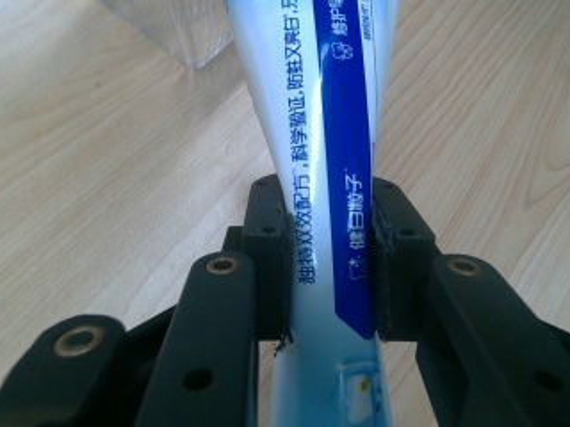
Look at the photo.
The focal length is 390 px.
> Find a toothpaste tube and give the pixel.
<330, 168>
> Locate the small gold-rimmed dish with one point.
Not in this picture
